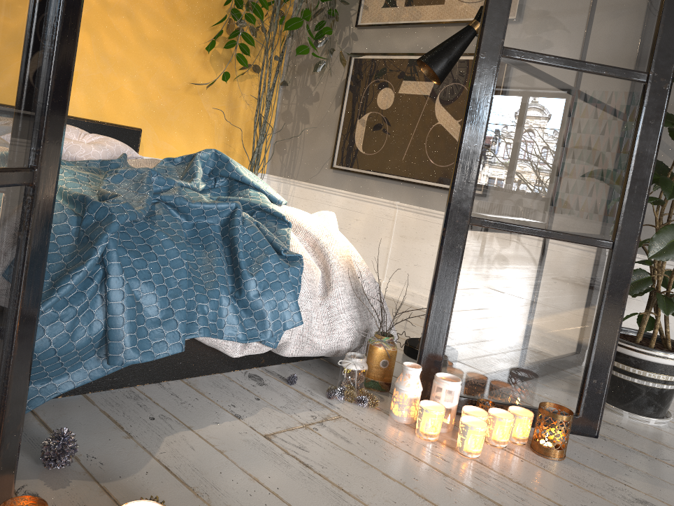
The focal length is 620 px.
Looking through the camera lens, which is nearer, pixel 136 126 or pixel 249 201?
pixel 249 201

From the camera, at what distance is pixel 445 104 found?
366 centimetres

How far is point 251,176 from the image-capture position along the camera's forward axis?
8.28 ft

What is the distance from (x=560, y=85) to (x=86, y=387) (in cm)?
171

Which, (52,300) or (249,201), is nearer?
(52,300)

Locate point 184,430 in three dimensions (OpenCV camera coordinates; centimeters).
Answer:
(-41, 47, 169)

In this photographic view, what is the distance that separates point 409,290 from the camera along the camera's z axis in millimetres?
3838

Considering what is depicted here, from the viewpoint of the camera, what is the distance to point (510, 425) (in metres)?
1.92

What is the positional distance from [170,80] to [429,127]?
1750 millimetres

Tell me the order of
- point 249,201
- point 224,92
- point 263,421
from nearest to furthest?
point 263,421, point 249,201, point 224,92

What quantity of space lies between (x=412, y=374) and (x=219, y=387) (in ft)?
2.02

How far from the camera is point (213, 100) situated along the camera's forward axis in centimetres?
433

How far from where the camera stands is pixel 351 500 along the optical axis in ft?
4.88

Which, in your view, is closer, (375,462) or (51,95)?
(51,95)

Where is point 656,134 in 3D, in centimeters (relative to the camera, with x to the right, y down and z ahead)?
(104, -38, 197)

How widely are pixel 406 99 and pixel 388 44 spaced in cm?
44

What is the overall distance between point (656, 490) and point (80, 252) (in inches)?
68.4

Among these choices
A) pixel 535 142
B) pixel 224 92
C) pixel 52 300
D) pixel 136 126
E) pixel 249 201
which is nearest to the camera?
pixel 52 300

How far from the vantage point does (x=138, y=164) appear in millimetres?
2665

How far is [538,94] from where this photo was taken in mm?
1965

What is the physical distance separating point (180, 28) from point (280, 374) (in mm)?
2753

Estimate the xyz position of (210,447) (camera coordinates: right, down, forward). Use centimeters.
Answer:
(-32, 49, 162)

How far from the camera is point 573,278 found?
205 centimetres
